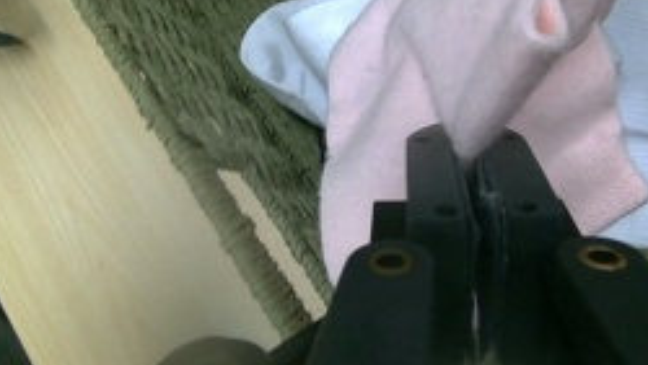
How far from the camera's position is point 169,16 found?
28.0cm

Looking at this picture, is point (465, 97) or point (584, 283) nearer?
point (584, 283)

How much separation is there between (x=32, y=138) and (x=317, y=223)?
0.685ft

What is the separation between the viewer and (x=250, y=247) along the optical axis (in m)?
0.19

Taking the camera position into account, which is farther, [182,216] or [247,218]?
[182,216]

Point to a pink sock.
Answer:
(486,37)

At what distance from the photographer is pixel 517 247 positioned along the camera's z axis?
3.05 inches

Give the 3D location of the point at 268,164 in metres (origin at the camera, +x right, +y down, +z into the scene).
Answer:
(-0.024, -0.009, 0.262)

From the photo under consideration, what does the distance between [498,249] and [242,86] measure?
25.4 cm

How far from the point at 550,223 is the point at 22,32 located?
15.18 inches

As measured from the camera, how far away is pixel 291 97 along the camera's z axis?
273 millimetres

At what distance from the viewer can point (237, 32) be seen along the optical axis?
319 mm

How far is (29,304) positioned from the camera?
366mm

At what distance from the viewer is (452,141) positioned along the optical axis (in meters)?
0.11

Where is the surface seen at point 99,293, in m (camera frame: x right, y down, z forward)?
(-0.126, 0.063, 0.350)

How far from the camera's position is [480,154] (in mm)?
101

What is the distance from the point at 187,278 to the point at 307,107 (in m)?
0.12

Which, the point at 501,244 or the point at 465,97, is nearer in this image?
the point at 501,244
